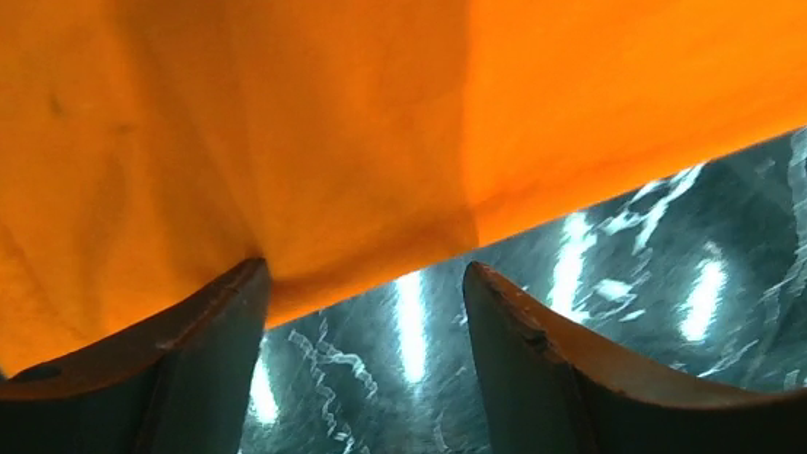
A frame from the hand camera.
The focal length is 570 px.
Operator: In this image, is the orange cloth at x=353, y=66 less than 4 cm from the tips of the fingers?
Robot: no
